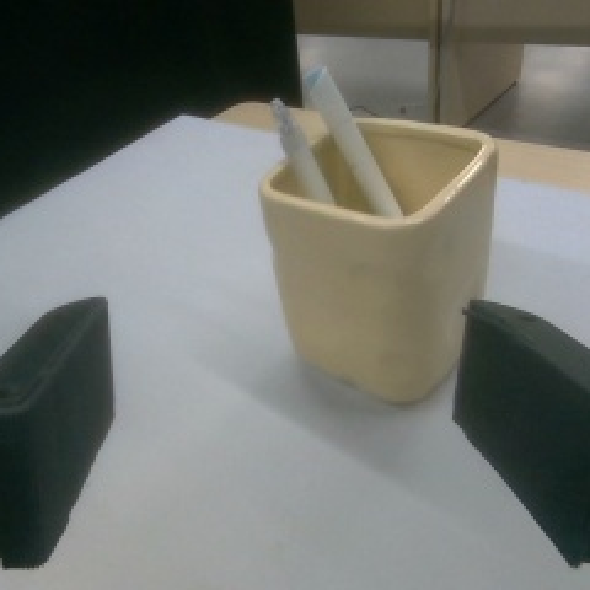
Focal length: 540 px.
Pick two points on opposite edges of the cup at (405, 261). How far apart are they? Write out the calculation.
Physical size ≈ 9.8 cm
Edge pixels: (275, 247), (485, 270)
Size in pixels = √((485 − 275)² + (270 − 247)²) = 211 px
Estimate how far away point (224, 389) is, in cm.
29.8
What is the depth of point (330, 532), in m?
0.226
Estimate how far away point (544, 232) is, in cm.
34.2
